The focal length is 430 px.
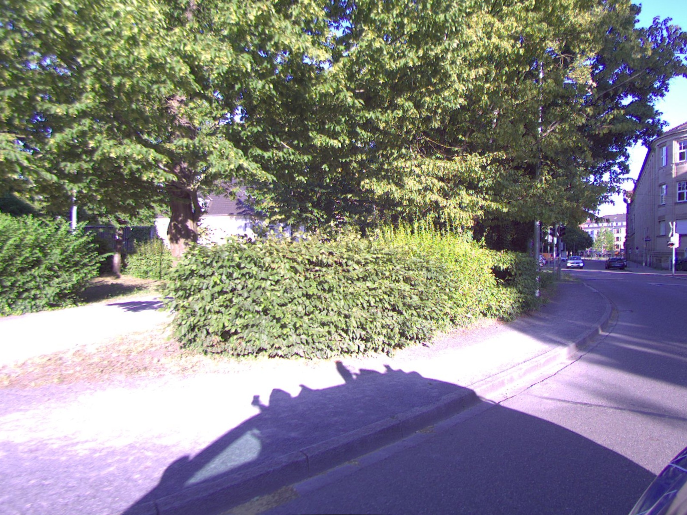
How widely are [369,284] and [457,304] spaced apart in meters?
2.63

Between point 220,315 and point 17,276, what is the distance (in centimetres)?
681

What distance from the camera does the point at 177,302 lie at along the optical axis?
506cm

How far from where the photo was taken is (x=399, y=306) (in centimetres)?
600

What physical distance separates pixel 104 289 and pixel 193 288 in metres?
10.6

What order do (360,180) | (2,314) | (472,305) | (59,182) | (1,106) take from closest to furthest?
1. (1,106)
2. (59,182)
3. (360,180)
4. (472,305)
5. (2,314)

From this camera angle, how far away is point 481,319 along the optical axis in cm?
840

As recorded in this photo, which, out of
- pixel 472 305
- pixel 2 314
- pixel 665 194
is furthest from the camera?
pixel 665 194

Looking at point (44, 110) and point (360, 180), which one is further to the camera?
point (360, 180)

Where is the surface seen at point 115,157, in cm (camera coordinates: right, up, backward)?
(-246, 104, -458)

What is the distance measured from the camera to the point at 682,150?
49.5m

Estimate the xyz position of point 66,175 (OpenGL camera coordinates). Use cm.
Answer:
(-348, 99, -532)

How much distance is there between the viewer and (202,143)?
4.13 m

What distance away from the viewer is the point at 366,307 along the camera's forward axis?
584 cm

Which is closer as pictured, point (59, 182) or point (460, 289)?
point (59, 182)

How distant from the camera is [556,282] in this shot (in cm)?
2006

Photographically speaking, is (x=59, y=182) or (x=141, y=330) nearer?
(x=59, y=182)

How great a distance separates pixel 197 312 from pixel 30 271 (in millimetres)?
6548

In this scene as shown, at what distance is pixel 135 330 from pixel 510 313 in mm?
7488

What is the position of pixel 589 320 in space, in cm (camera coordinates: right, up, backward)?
(540, -133, -941)

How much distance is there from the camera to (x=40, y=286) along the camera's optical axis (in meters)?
9.50

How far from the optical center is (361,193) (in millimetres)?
7316

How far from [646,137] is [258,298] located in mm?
13090
